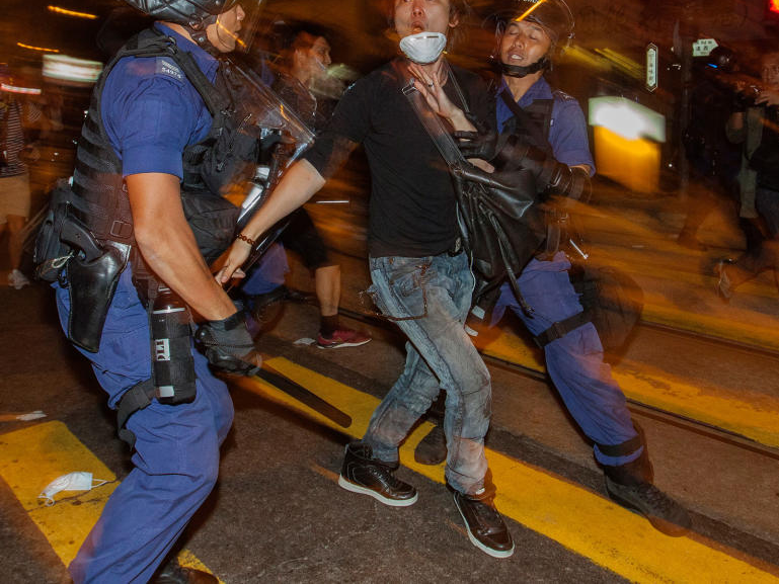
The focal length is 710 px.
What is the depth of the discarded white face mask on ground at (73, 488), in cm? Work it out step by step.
Endpoints: (43, 503), (108, 480)
Actual size ≈ 32.1 cm
Size in the image = √((108 - 43)² + (503 - 480)²) = 69 px
Distance from the camera = focal length · actual size / size in the image = 710 · 32.1 / 69 = 330.3 cm
